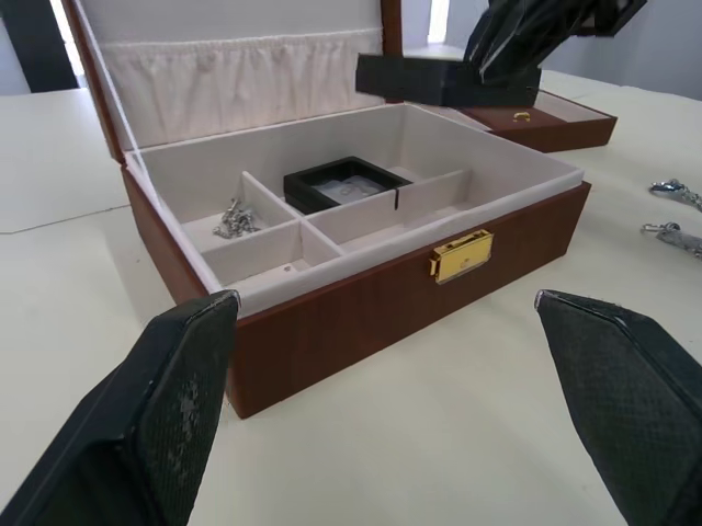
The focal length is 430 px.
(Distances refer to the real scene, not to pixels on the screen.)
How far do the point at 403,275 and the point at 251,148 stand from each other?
160mm

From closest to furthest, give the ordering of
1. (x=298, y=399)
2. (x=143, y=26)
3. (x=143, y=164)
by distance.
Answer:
(x=298, y=399) < (x=143, y=164) < (x=143, y=26)

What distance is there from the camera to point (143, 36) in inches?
10.30

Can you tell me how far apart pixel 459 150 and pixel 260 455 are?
9.61 inches

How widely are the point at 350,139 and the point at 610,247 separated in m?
0.20

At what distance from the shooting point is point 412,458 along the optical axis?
0.526 ft

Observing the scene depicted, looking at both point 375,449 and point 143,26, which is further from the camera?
point 143,26

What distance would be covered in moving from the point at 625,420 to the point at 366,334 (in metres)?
0.13

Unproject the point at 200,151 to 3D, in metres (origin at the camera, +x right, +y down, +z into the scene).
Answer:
(-0.096, -0.070, 0.274)

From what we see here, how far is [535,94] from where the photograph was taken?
0.21m

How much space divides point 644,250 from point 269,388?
0.26m

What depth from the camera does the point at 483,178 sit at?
0.30m

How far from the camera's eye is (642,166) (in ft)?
1.33

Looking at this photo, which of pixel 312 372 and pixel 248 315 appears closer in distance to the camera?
pixel 248 315

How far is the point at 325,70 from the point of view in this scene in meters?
0.33

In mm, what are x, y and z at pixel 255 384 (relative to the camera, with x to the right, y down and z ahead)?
(-37, 47, 166)

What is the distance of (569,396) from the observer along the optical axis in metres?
0.09

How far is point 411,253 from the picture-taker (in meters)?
0.19

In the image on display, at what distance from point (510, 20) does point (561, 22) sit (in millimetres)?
25

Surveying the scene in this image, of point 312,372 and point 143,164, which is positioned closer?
point 312,372

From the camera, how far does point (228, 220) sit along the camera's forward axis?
11.23 inches

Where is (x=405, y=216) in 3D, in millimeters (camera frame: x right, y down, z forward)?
(37, -31, 293)

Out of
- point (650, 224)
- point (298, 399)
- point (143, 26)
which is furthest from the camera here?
point (650, 224)
